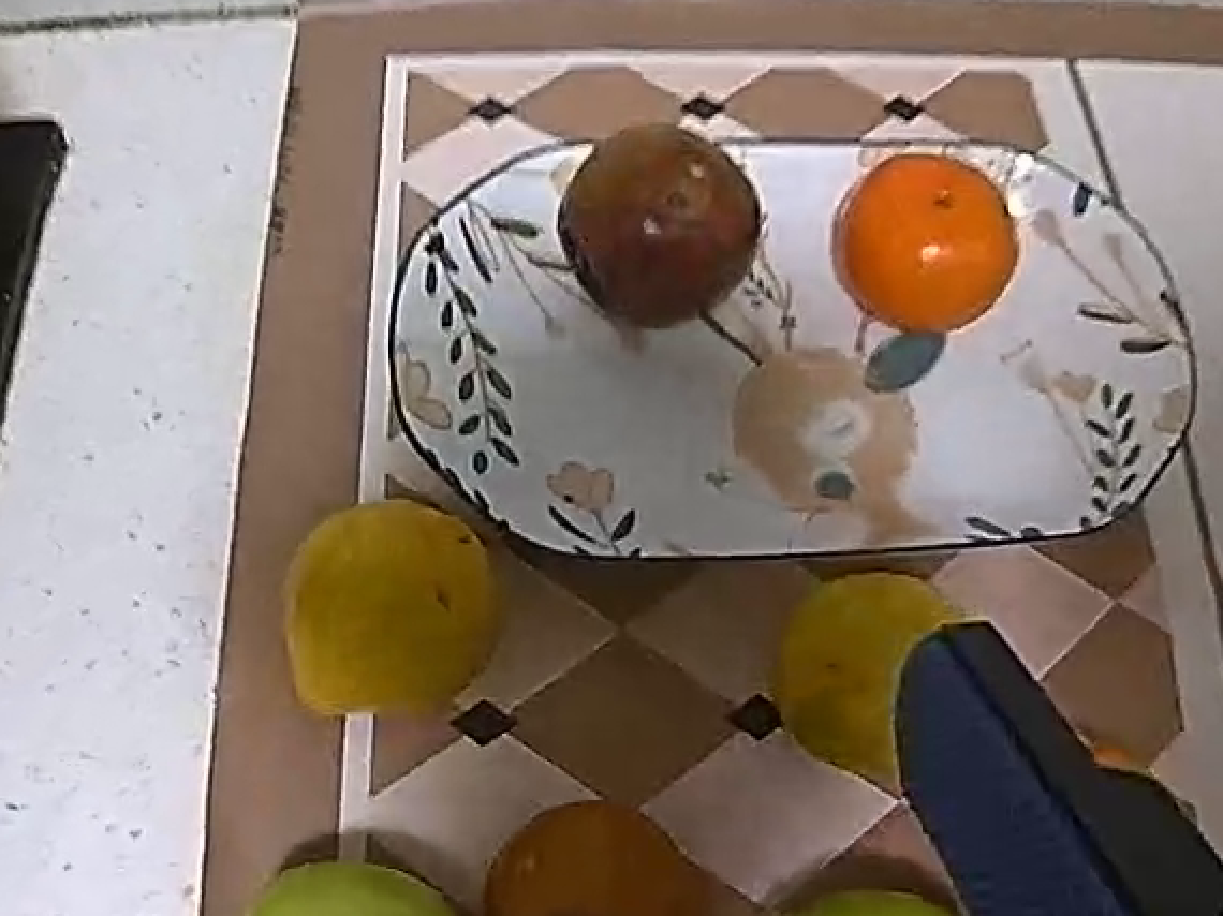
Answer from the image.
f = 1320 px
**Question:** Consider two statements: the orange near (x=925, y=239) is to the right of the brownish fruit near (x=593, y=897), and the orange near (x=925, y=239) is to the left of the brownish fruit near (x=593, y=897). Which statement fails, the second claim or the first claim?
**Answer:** the second claim

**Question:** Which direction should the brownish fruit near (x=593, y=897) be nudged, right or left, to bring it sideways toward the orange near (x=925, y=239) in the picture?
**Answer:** right

